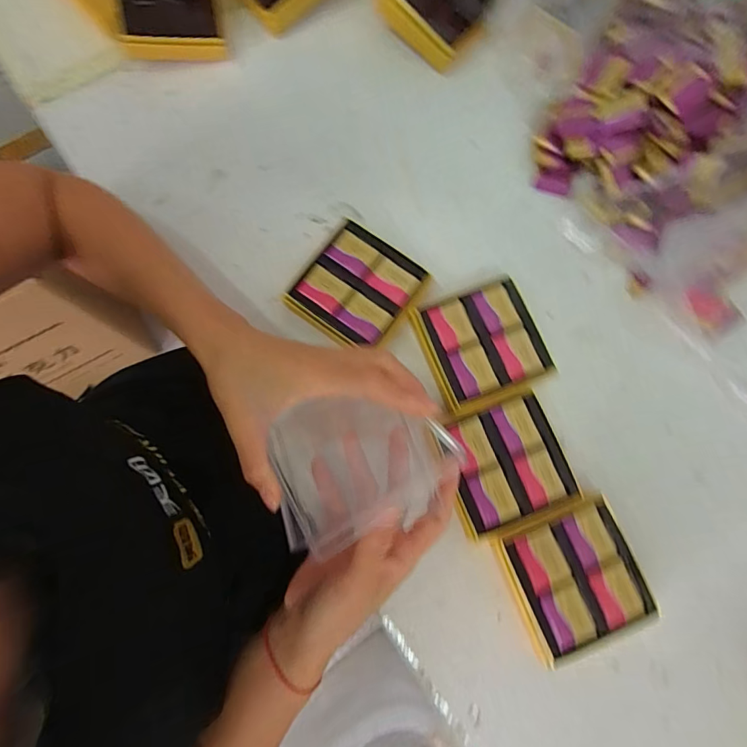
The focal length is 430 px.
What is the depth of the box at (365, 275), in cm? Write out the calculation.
Edge pixels: (390, 245), (323, 331)
Real size ≈ 10.0 cm
Apparent size = √((390 − 323)² + (331 − 245)²) = 109 px
Distance from the camera = focal length × real size / apparent size = 430 × 10.0 / 109 = 39.4 cm
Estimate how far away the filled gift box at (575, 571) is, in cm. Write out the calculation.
Edge pixels: (555, 511), (615, 636)
Real size ≈ 11.0 cm
Apparent size = √((615 − 555)² + (636 − 511)²) = 139 px
Distance from the camera = focal length × real size / apparent size = 430 × 11.0 / 139 = 34.0 cm
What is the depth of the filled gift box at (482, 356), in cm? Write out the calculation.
Edge pixels: (461, 291), (506, 396)
Real size ≈ 10.1 cm
Apparent size = √((506 − 461)² + (396 − 291)²) = 114 px
Distance from the camera = focal length × real size / apparent size = 430 × 10.1 / 114 = 38.1 cm
